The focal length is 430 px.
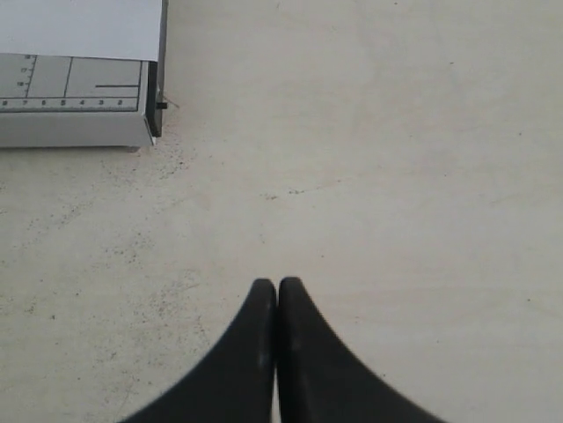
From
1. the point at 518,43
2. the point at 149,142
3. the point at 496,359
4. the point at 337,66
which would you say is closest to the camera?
the point at 496,359

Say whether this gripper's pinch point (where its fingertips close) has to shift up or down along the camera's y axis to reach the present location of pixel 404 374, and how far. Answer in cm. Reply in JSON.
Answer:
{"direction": "down", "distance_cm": 6.2}

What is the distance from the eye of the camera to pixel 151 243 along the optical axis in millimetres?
249

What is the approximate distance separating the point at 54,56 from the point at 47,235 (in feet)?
0.343

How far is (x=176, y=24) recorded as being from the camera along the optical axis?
0.329 meters

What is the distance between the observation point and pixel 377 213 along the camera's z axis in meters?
0.267

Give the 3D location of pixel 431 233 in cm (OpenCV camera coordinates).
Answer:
(9.2, 2.4, 26.3)

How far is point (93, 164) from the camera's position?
270 mm

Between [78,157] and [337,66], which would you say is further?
[337,66]

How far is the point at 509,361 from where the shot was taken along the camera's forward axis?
23.2 centimetres

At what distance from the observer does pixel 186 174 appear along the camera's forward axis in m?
0.271

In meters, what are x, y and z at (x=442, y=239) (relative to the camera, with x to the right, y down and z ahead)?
(0.098, 0.028, 0.262)

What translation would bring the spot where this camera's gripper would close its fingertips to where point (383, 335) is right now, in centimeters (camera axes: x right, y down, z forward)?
(5.6, 4.4, 11.4)

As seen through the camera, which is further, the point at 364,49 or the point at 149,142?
the point at 364,49

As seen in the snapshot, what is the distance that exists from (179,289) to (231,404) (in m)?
0.183

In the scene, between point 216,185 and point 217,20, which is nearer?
point 216,185

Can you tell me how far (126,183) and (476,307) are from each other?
8.50 inches

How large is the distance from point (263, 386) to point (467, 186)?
0.247 meters

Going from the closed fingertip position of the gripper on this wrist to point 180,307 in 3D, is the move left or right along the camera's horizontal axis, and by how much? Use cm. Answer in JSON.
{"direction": "left", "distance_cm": 5.3}

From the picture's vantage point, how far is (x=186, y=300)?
23.6 cm

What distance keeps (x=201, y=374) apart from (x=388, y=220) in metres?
0.209

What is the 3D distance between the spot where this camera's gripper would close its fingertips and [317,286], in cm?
12.7

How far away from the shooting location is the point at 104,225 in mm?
252

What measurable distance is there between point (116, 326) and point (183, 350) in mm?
37

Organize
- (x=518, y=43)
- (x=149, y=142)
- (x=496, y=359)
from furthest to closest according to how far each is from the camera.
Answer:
(x=518, y=43)
(x=149, y=142)
(x=496, y=359)

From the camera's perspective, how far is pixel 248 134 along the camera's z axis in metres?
0.288

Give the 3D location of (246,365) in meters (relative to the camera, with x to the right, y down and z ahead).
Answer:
(-0.006, 0.030, 0.075)
